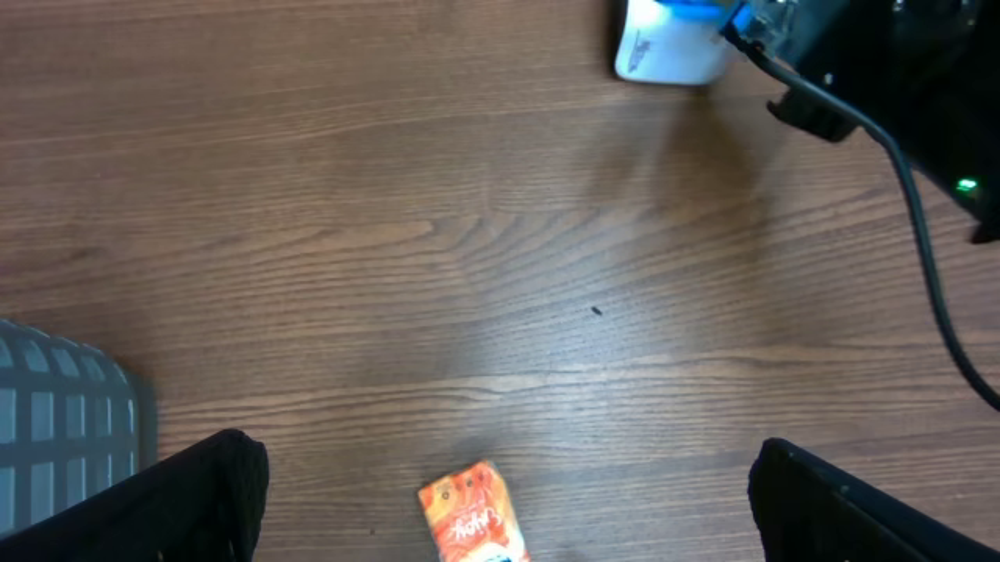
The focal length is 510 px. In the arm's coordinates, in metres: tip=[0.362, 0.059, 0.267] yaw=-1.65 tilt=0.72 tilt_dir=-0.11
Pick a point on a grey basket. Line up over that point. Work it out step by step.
Grey basket: pixel (78, 408)
Spot straight below the gripper: (489, 430)
Offset right in the picture ≈ -0.214 m
Offset up in the picture ≈ 0.011 m
Picture right, in the arm's axes = (cos(yaw), sin(yaw)) = (cos(-1.65), sin(-1.65)) = (-0.079, -0.997)
Picture up, in the arm's axes = (-sin(yaw), cos(yaw)) = (0.997, -0.079)
Move = offset right * picture right + offset up * picture up = -0.214 * (-0.079, -0.997) + 0.011 * (0.997, -0.079) = (0.028, 0.212) m
Goal = tip + move = (0.362, 0.059) + (0.028, 0.212) = (0.390, 0.271) m
Length of the move = sqrt(0.028^2 + 0.212^2) = 0.214 m
Lined up before the move (within 0.02 m)? 0.214 >= 0.02, so no
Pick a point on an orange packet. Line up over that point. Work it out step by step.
Orange packet: pixel (466, 505)
Spot straight below the gripper: (489, 430)
Offset right in the picture ≈ -0.013 m
Offset up in the picture ≈ -0.045 m
Picture right, in the arm's axes = (cos(yaw), sin(yaw)) = (cos(-1.65), sin(-1.65)) = (-0.079, -0.997)
Picture up, in the arm's axes = (-sin(yaw), cos(yaw)) = (0.997, -0.079)
Move = offset right * picture right + offset up * picture up = -0.013 * (-0.079, -0.997) + (-0.045) * (0.997, -0.079) = (-0.044, 0.017) m
Goal = tip + move = (0.362, 0.059) + (-0.044, 0.017) = (0.318, 0.076) m
Length of the move = sqrt((-0.044)^2 + 0.017^2) = 0.047 m
Lined up before the move (within 0.02 m)? 0.047 >= 0.02, so no
